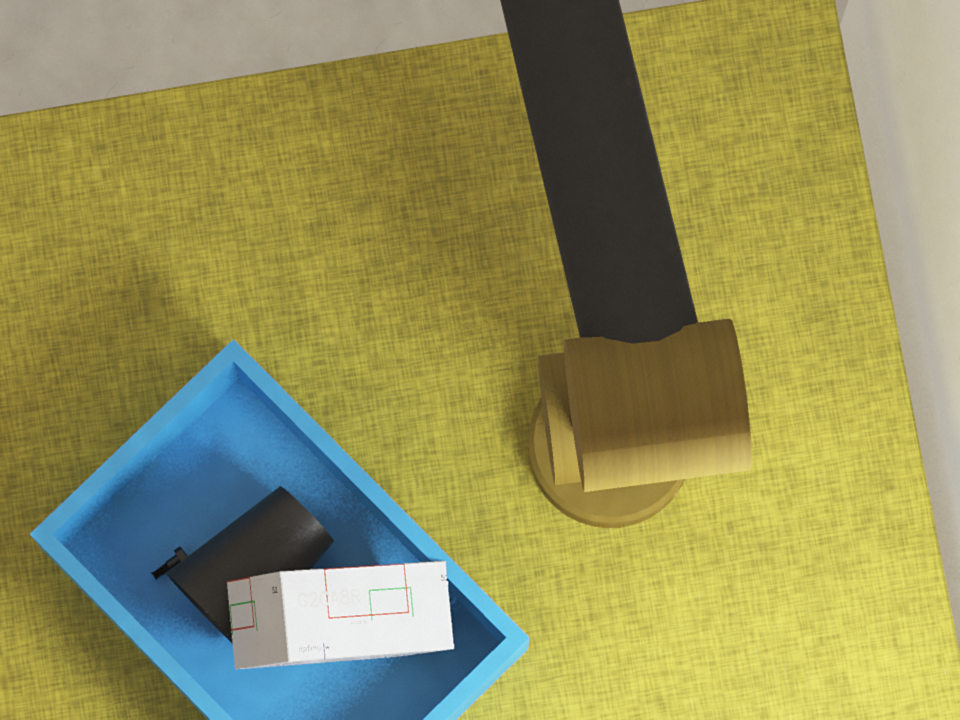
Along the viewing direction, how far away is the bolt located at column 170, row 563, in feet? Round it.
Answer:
Around 10 feet.
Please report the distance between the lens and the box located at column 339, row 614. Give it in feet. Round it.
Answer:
Around 10 feet.
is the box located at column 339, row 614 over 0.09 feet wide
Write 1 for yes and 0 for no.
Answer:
1
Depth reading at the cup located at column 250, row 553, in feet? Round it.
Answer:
Around 10 feet.
